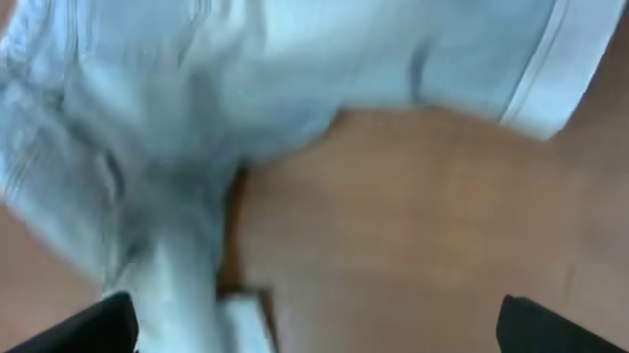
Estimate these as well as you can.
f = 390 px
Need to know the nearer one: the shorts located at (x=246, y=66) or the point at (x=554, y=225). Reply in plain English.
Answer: The point at (x=554, y=225) is the nearer one.
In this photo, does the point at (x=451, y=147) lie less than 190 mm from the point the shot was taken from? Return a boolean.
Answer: false
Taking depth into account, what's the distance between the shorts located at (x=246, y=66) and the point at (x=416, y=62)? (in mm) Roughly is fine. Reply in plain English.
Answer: Around 143 mm, point to point.
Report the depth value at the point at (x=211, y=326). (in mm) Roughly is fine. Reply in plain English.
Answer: The depth is 347 mm.
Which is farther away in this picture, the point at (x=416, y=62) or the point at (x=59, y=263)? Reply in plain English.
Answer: The point at (x=59, y=263) is more distant.
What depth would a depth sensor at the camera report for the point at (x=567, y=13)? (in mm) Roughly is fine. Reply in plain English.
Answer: Around 240 mm.
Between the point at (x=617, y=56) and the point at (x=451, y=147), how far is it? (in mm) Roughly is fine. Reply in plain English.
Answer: Roughly 118 mm in a straight line.
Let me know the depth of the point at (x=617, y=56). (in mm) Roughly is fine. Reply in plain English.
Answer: About 240 mm from the camera.
